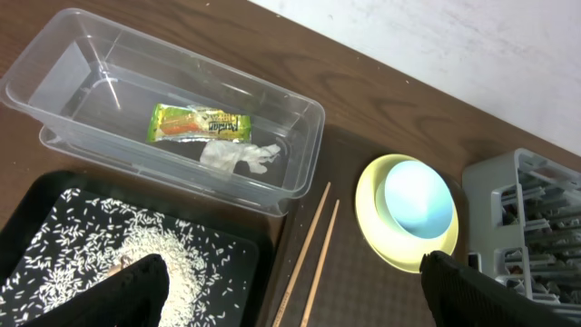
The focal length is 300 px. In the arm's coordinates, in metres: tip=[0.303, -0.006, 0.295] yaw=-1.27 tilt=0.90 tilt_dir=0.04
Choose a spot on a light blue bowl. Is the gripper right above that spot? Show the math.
Light blue bowl: at (418, 196)
Where the gripper would land: (214, 282)
Offset right in the image ≈ 0.307 m
Offset up in the image ≈ 0.135 m
Image right, in the arm's axes = (cos(yaw), sin(yaw)) = (cos(-1.27), sin(-1.27)) = (0.296, -0.955)
Image up, in the arm's axes = (-sin(yaw), cos(yaw)) = (0.955, 0.296)
Move = offset right * image right + offset up * image up = 0.307 * (0.296, -0.955) + 0.135 * (0.955, 0.296) = (0.220, -0.253) m
Goal = tip + move = (0.303, -0.006) + (0.220, -0.253) = (0.523, -0.259) m
Length of the move = sqrt(0.220^2 + (-0.253)^2) = 0.335 m
Lined up (within 0.02 m)? 0.335 >= 0.02, so no
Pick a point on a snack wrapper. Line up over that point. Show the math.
Snack wrapper: at (196, 123)
Where the gripper would land: (214, 282)
Offset right in the image ≈ -0.048 m
Offset up in the image ≈ 0.206 m
Image right, in the arm's axes = (cos(yaw), sin(yaw)) = (cos(-1.27), sin(-1.27)) = (0.296, -0.955)
Image up, in the arm's axes = (-sin(yaw), cos(yaw)) = (0.955, 0.296)
Move = offset right * image right + offset up * image up = -0.048 * (0.296, -0.955) + 0.206 * (0.955, 0.296) = (0.183, 0.107) m
Goal = tip + move = (0.303, -0.006) + (0.183, 0.107) = (0.486, 0.101) m
Length of the move = sqrt(0.183^2 + 0.107^2) = 0.212 m
Lined up to begin with (within 0.02 m)? 0.212 >= 0.02, so no
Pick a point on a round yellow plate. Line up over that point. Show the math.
Round yellow plate: at (400, 248)
Where the gripper would land: (214, 282)
Offset right in the image ≈ 0.271 m
Offset up in the image ≈ 0.053 m
Image right, in the arm's axes = (cos(yaw), sin(yaw)) = (cos(-1.27), sin(-1.27)) = (0.296, -0.955)
Image up, in the arm's axes = (-sin(yaw), cos(yaw)) = (0.955, 0.296)
Move = offset right * image right + offset up * image up = 0.271 * (0.296, -0.955) + 0.053 * (0.955, 0.296) = (0.131, -0.243) m
Goal = tip + move = (0.303, -0.006) + (0.131, -0.243) = (0.434, -0.249) m
Length of the move = sqrt(0.131^2 + (-0.243)^2) = 0.276 m
Lined up to begin with (within 0.02 m)? 0.276 >= 0.02, so no
